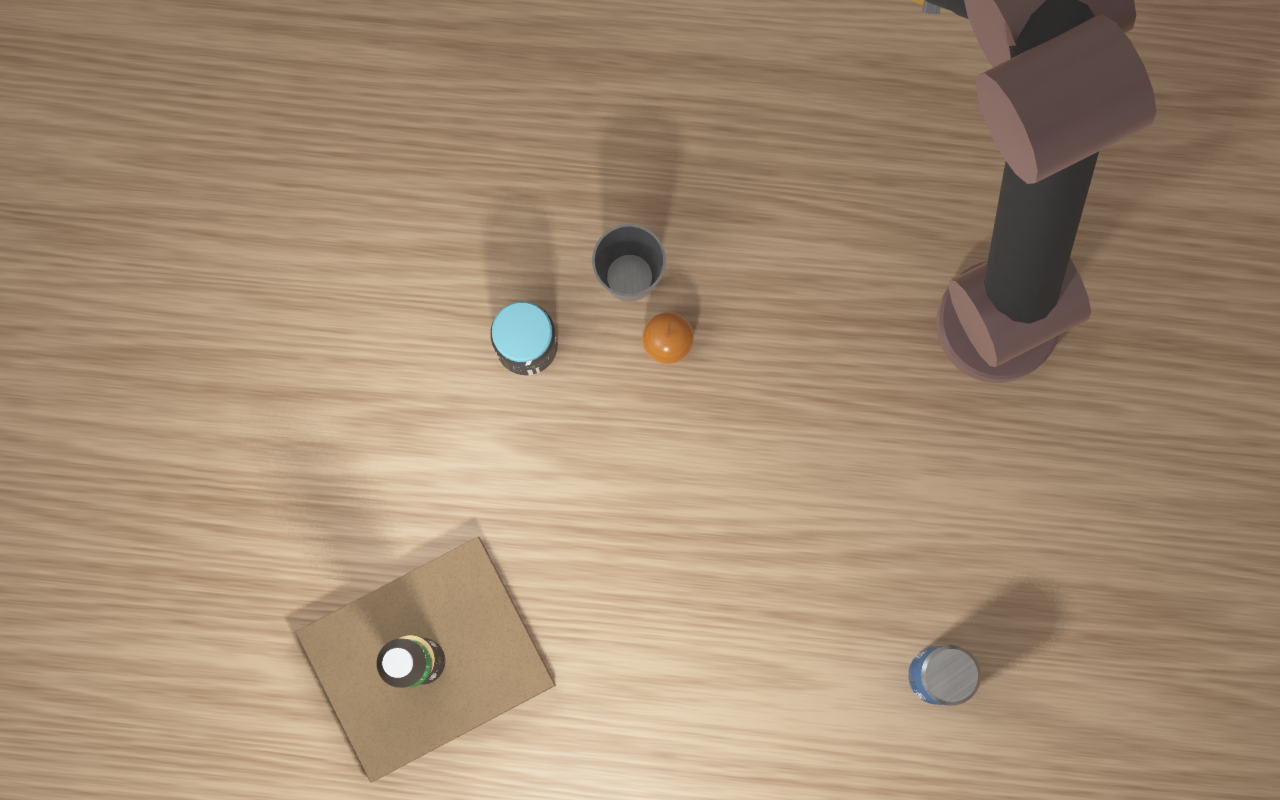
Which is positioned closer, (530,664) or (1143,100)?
(1143,100)

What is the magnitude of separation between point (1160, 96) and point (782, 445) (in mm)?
624

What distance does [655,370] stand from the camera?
2.45 metres

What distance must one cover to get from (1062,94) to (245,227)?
3.575 ft

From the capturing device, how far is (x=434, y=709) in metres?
2.37

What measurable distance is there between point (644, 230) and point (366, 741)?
0.66 meters

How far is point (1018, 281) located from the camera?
2.15 m

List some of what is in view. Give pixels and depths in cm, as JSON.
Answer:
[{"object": "cup", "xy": [628, 261], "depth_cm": 246.7}, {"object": "can", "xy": [944, 675], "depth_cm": 228.4}]

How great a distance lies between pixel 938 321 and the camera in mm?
2438

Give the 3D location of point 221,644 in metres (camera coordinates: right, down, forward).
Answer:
(-0.486, 0.284, 2.412)

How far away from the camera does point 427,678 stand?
7.416 ft

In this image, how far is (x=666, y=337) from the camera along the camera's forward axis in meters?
2.40

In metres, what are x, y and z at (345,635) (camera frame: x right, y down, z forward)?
(-0.338, 0.270, 2.381)

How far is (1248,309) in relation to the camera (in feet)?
8.08

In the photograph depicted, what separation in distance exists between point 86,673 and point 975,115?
48.78 inches

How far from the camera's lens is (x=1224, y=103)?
2.50 meters

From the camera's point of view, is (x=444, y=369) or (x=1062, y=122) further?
(x=444, y=369)
